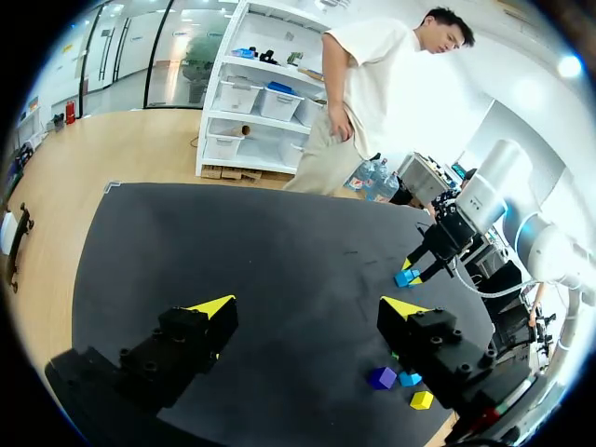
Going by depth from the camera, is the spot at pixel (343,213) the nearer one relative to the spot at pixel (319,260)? no
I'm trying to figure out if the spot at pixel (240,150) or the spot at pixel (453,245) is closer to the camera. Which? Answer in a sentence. The spot at pixel (453,245) is closest.
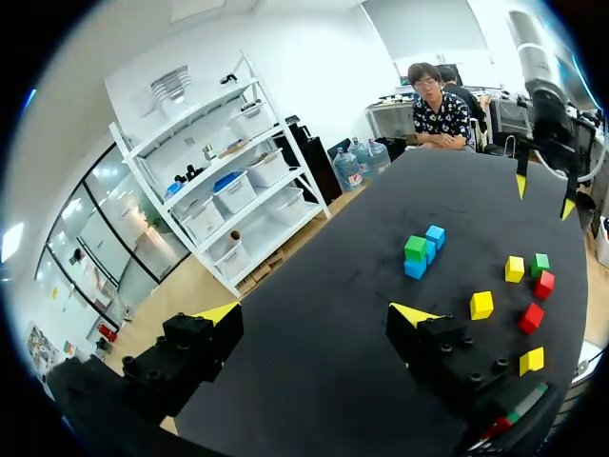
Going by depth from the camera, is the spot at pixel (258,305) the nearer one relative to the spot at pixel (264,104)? yes
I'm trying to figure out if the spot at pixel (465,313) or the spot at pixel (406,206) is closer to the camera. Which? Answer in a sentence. The spot at pixel (465,313) is closest.
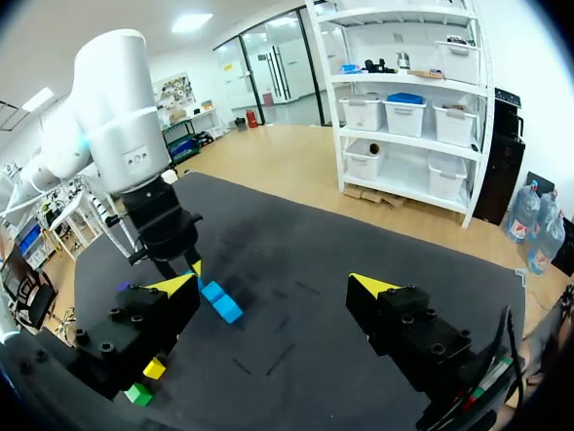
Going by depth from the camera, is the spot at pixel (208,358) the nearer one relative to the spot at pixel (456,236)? yes
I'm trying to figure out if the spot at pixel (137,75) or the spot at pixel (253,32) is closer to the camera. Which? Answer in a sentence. The spot at pixel (137,75) is closest.
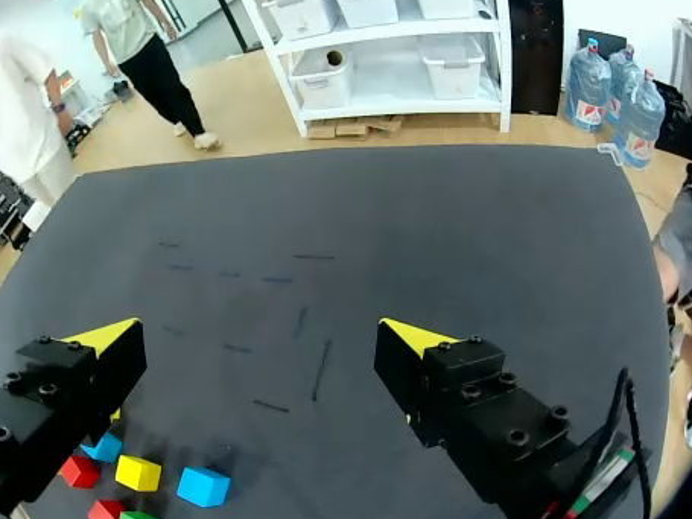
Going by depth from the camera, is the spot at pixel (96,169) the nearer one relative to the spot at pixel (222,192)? no
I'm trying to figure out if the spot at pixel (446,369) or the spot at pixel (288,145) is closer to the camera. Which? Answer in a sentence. The spot at pixel (446,369) is closest.
